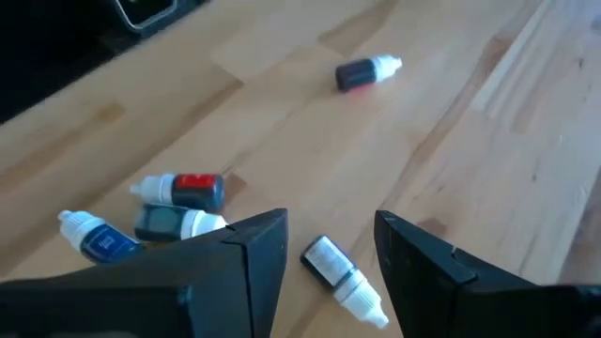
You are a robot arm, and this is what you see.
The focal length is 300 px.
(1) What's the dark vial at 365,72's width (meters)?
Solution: 0.018m
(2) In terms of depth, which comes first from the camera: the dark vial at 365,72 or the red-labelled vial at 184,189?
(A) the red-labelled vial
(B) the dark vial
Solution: (A) the red-labelled vial
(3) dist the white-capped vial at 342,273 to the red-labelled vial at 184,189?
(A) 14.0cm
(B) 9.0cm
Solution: (B) 9.0cm
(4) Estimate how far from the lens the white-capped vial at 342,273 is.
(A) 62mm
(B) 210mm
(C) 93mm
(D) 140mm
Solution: (D) 140mm
